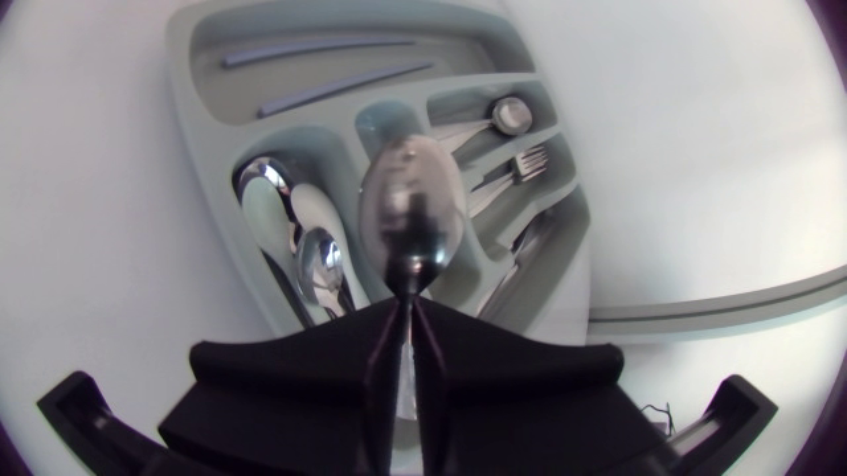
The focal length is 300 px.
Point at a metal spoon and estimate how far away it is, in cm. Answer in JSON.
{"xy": [324, 290], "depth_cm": 13.9}
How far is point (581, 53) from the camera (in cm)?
43.7
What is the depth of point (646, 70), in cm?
37.0
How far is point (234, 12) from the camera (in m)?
0.11
